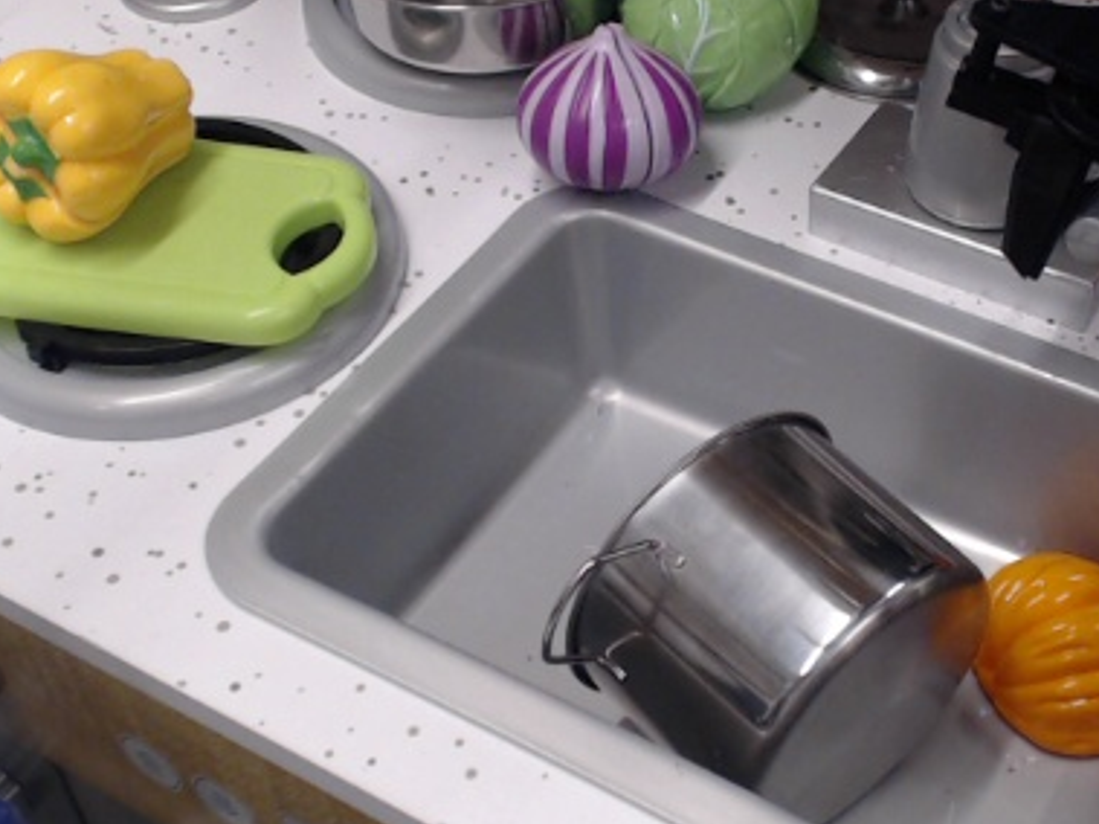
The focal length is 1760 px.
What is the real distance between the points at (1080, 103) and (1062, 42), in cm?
1.6
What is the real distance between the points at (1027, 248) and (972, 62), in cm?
5.2
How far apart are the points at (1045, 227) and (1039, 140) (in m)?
0.028
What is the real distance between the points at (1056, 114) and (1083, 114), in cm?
0.7
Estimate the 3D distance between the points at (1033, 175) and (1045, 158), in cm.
0.7
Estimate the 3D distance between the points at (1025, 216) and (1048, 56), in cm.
4.6
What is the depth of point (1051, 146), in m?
0.428
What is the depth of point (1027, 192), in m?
0.441
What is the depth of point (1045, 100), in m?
0.432
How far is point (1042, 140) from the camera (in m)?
0.428
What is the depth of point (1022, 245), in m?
0.456
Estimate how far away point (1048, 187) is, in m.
0.438
